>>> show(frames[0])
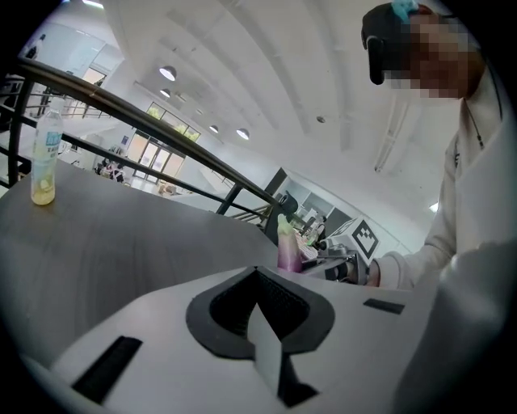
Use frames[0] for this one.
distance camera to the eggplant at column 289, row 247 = 18.5 cm
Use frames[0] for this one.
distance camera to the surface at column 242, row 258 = 46.5 cm
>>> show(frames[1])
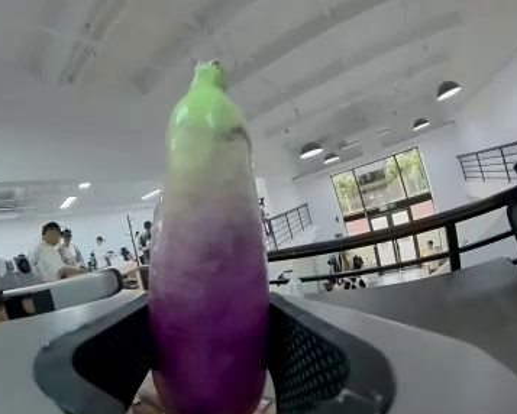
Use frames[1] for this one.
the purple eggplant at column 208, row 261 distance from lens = 7.4 cm
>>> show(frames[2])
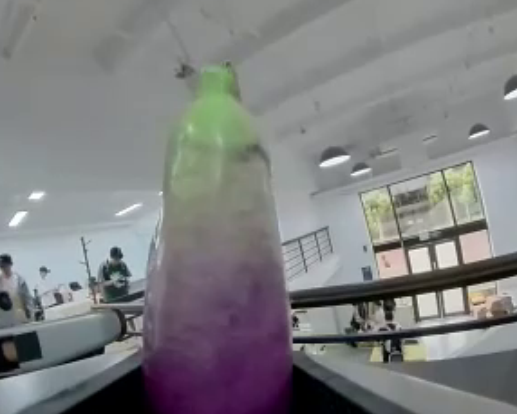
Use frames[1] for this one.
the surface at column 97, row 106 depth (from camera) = 238.2 cm
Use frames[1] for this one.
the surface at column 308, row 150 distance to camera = 546.0 cm
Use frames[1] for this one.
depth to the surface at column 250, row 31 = 291.9 cm
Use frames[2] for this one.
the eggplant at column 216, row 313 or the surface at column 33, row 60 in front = the eggplant at column 216, row 313
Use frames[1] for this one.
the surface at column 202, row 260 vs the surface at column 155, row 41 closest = the surface at column 202, row 260
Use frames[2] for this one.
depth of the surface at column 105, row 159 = 288.3 cm
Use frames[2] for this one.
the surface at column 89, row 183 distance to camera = 265.2 cm
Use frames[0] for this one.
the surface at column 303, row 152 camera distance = 424.4 cm
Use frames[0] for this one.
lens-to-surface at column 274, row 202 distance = 127.2 cm
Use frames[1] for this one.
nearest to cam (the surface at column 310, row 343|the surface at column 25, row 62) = the surface at column 310, row 343
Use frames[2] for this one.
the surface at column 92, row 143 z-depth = 275.1 cm
